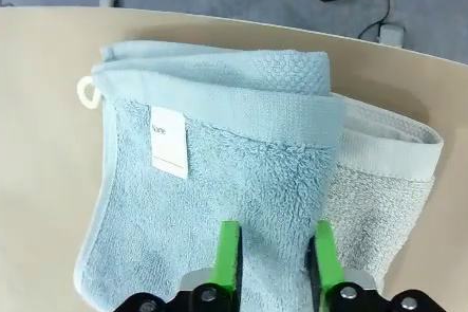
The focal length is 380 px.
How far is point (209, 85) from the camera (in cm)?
16.9
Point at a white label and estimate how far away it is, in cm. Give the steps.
Position in the image: (167, 123)
Endpoints: (166, 109), (170, 173)
Apparent span = √((170 − 166)² + (173 − 109)²) = 64 px
Physical span ≈ 3.3 cm
Distance from the camera = focal length × physical span ÷ apparent span = 380 × 3.3 ÷ 64 = 19.6 cm
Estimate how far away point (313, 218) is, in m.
0.152
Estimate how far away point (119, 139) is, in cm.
22.0
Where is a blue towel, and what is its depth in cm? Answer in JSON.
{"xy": [263, 114], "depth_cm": 15.4}
